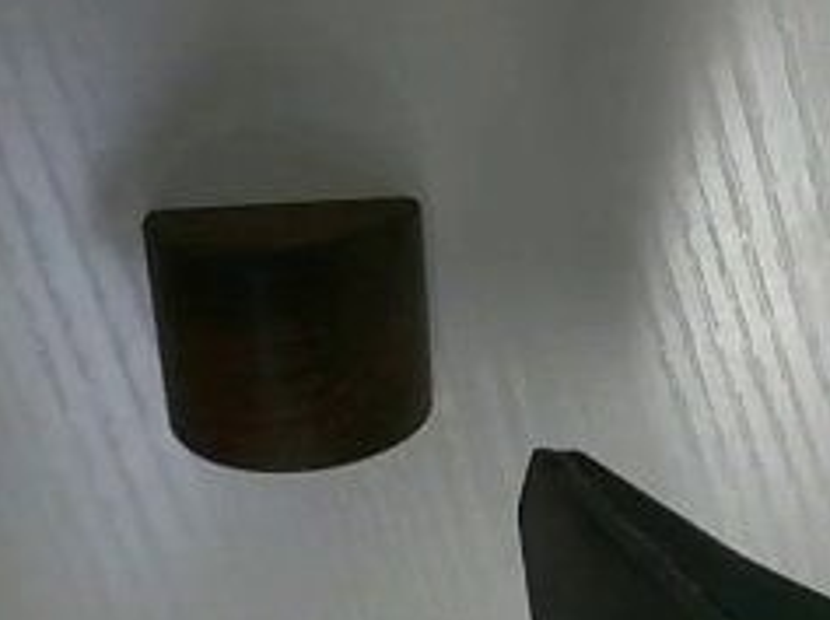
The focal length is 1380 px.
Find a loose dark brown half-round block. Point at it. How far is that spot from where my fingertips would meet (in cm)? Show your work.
Where the fingertips would meet: pixel (216, 483), depth ≈ 14.9 cm
Loose dark brown half-round block: pixel (288, 331), depth ≈ 16.8 cm
Forward = object depth - fingertip depth = 16.8 - 14.9 = 1.9 cm
Right of the fingertips ≈ 0.8 cm
Down from the fingertips ≈ -1.6 cm
Straight-line distance = √(forward² + right² + down²) = √(1.9² + 0.8² + (-1.6)²) = 2.6 cm
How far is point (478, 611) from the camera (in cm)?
19.4
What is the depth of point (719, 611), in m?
0.10
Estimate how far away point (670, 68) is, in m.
0.16
